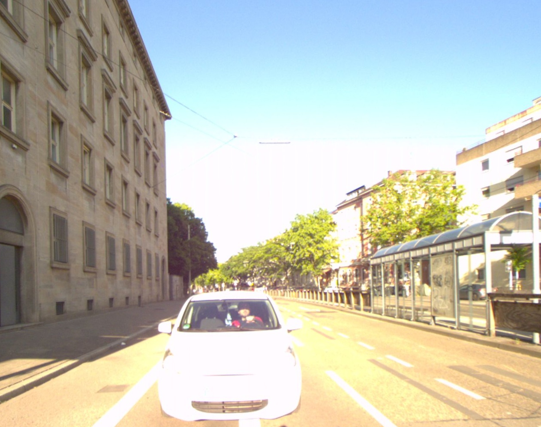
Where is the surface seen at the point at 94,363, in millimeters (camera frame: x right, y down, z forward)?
(-4161, 3485, 8338)

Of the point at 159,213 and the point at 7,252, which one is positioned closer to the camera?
the point at 7,252

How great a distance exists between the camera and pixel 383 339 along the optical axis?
36.2 ft

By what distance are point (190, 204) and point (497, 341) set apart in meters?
56.4

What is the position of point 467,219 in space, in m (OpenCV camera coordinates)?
(20.81, 1.07, 44.75)

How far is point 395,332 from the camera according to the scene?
1247 cm

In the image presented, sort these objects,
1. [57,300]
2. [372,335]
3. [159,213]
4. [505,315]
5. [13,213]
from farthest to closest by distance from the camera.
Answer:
[159,213]
[57,300]
[13,213]
[372,335]
[505,315]

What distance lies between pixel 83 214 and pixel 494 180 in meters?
39.1

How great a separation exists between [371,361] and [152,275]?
27.4 m

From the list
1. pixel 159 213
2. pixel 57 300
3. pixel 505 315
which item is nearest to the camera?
pixel 505 315

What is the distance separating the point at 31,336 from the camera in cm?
1130

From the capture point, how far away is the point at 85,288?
58.8 feet

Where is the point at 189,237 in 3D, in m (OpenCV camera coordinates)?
(-12.28, 3.74, 57.58)

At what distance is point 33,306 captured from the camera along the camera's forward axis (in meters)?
13.0

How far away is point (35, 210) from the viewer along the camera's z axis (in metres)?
14.0

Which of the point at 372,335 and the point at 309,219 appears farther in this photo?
the point at 309,219

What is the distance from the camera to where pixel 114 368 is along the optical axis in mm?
7611

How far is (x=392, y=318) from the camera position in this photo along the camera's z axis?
16.5 metres

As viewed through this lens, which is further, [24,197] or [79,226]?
[79,226]

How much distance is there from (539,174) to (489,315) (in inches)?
1341

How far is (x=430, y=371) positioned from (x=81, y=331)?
11.5 m

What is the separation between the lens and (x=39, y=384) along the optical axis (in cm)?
601

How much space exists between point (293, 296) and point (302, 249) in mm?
25471
